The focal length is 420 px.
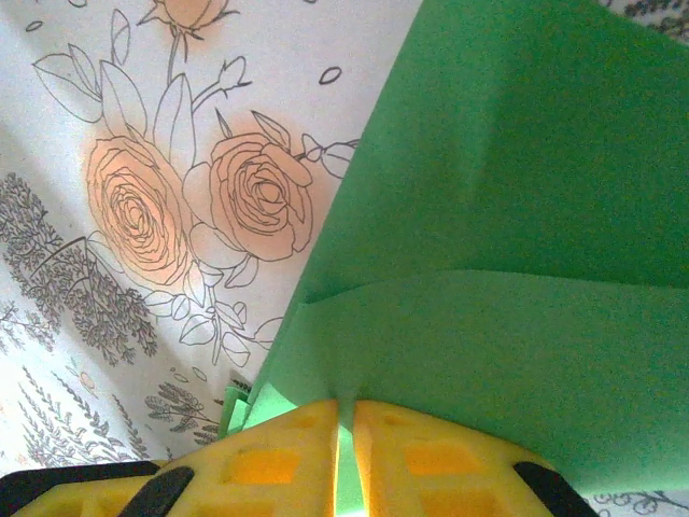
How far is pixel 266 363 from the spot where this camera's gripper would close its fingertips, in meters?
0.024

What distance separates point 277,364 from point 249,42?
0.216ft

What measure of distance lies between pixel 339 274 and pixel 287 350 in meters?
0.025

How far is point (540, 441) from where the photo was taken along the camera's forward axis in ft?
0.224

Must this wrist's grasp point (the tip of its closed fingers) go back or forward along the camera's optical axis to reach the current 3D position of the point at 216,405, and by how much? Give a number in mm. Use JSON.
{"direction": "forward", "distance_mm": 26}

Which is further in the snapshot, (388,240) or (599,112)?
(388,240)

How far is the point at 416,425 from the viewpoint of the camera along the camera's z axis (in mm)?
75

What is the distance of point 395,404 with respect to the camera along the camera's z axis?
0.084 m

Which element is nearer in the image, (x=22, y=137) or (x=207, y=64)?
(x=207, y=64)

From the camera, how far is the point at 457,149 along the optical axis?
2.37 inches

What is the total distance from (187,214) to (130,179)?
1.9cm

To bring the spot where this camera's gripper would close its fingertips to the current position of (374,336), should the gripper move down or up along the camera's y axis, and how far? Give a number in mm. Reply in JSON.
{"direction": "up", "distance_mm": 21}

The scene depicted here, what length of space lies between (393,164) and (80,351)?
5.70 inches

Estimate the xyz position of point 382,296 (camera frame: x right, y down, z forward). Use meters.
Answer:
(0.006, 0.007, 0.075)

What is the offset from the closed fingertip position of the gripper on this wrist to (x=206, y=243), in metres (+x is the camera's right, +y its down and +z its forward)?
(-0.034, -0.039, 0.003)

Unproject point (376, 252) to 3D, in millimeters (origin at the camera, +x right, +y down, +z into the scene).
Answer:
(5, -1, 73)

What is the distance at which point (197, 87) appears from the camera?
0.081m

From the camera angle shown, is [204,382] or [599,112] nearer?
[599,112]

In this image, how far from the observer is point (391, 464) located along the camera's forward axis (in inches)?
2.48

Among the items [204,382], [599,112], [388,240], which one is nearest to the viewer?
[599,112]

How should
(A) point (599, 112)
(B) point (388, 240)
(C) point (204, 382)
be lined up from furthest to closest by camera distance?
(C) point (204, 382) > (B) point (388, 240) > (A) point (599, 112)

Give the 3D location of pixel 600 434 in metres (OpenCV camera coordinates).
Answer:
(0.039, 0.027, 0.063)

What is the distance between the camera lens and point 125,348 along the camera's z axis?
134 mm

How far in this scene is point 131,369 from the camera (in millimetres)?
137

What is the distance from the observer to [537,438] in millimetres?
69

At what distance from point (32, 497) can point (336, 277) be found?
10.0cm
